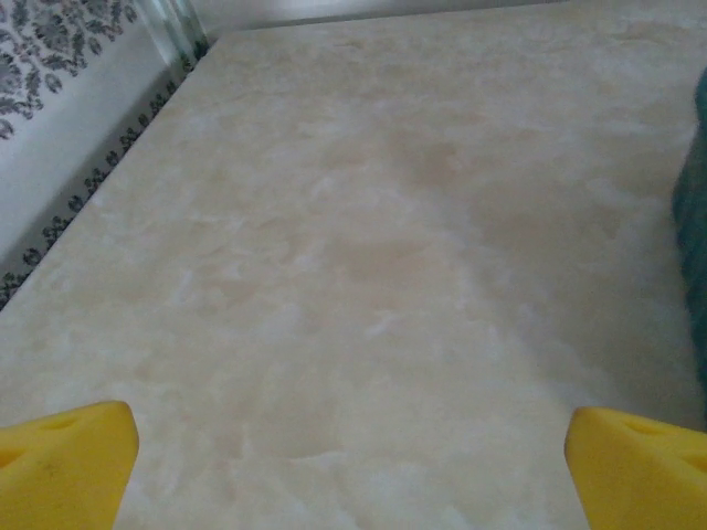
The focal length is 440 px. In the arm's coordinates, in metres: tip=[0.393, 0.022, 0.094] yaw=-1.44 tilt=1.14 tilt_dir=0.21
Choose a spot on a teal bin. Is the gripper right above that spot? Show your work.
Teal bin: at (690, 188)
Spot straight below the gripper: (385, 502)
Error right in the picture ≈ 0.128 m
Error up in the picture ≈ 0.100 m
Picture right, in the arm's axes = (cos(yaw), sin(yaw)) = (cos(-1.44), sin(-1.44)) = (0.130, -0.991)
Picture up, in the arm's axes = (-sin(yaw), cos(yaw)) = (0.991, 0.130)
Move = error right × picture right + error up × picture up = 0.128 × (0.130, -0.991) + 0.100 × (0.991, 0.130) = (0.116, -0.114) m
Goal = tip + move = (0.393, 0.022) + (0.116, -0.114) = (0.509, -0.092) m
Length of the move = √(0.116² + (-0.114)²) = 0.163 m
Lined up (within 0.02 m)? 0.163 ≥ 0.02, so no
